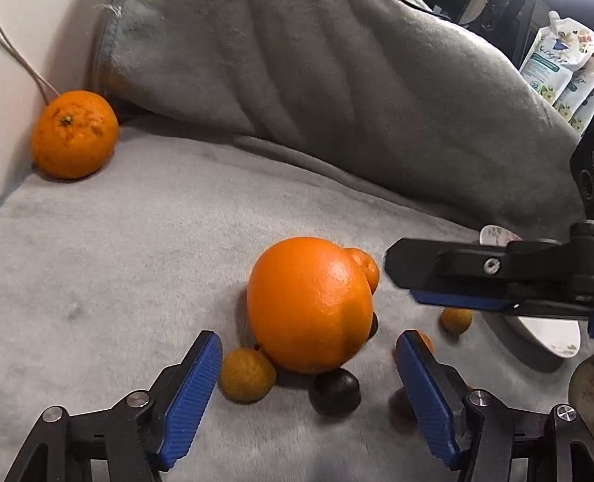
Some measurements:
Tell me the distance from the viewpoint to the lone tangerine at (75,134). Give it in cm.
17.6 cm.
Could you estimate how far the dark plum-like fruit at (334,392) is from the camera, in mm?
144 mm.
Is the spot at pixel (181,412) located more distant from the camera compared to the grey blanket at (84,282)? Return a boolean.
False
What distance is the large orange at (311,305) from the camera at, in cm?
13.5 cm.
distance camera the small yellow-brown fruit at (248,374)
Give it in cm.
13.3 cm.
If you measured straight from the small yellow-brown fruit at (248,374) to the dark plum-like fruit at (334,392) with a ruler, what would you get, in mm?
45 mm.
